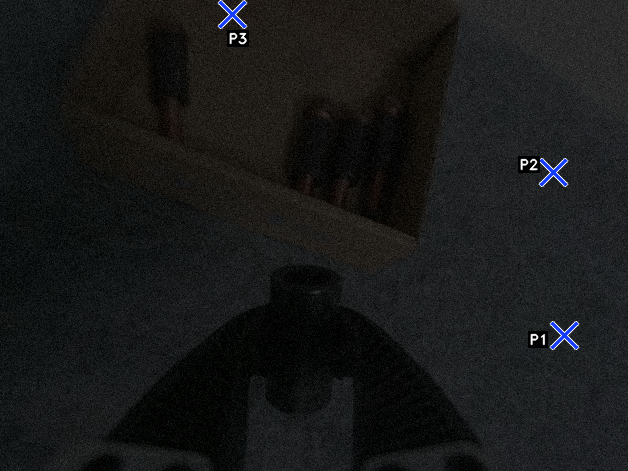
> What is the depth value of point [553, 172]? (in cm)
31.2 cm
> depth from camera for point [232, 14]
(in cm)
25.7 cm
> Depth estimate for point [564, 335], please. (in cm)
27.2 cm
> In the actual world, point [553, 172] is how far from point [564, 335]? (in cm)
11.4 cm
